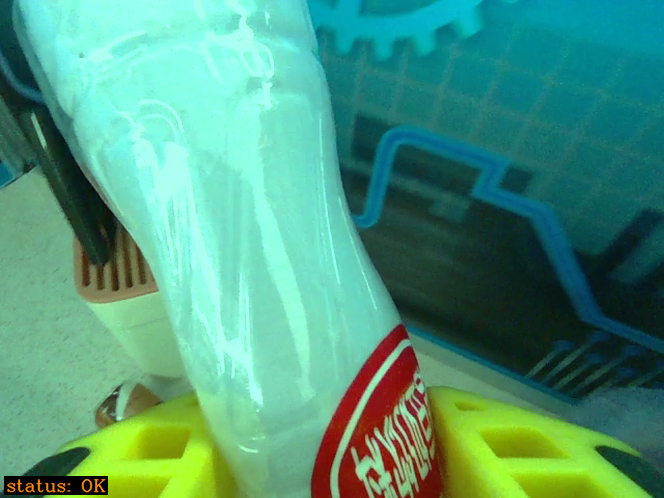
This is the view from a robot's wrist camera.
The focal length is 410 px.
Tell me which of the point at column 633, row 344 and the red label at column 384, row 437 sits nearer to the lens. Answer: The red label at column 384, row 437
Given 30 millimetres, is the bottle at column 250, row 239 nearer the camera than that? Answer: No
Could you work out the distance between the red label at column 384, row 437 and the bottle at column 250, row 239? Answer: 39 millimetres
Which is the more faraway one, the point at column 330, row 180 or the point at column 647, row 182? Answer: The point at column 647, row 182
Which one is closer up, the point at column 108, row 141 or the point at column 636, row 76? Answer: The point at column 108, row 141
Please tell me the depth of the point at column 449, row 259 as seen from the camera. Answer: 470 millimetres
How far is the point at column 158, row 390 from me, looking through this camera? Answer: 494 millimetres
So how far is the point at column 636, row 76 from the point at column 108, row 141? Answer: 340 millimetres
